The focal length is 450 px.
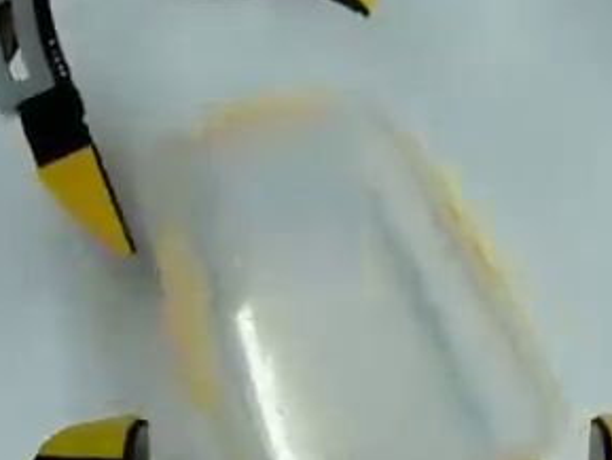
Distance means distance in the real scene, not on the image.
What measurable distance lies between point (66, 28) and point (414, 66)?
1.087 ft

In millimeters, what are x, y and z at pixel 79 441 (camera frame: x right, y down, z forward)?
(-55, 50, 89)

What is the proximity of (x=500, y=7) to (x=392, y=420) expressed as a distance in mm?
450

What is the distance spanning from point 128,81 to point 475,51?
11.72 inches

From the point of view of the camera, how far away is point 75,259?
22.7 cm

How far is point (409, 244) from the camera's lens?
0.241m

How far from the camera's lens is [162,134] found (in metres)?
0.282

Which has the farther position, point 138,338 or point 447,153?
point 447,153

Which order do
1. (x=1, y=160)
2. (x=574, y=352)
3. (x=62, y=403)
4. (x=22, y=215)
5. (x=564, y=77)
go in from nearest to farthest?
(x=62, y=403) < (x=574, y=352) < (x=22, y=215) < (x=1, y=160) < (x=564, y=77)

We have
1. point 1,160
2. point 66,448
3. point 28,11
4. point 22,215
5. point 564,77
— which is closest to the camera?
point 66,448

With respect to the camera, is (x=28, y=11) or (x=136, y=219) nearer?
(x=28, y=11)

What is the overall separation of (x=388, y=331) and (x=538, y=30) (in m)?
0.389

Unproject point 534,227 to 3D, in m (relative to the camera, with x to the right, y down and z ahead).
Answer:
(0.141, 0.000, 0.252)

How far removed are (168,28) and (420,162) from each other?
252mm

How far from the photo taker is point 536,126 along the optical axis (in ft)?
1.008

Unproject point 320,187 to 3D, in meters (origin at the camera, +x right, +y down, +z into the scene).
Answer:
(0.009, -0.025, 0.261)

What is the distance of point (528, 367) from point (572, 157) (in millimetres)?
177

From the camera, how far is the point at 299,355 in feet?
0.674

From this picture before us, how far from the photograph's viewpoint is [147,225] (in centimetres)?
24.2

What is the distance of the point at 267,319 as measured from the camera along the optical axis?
0.215 meters

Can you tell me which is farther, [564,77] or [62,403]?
[564,77]

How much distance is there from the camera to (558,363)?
202mm

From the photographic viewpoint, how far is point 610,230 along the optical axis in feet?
0.832
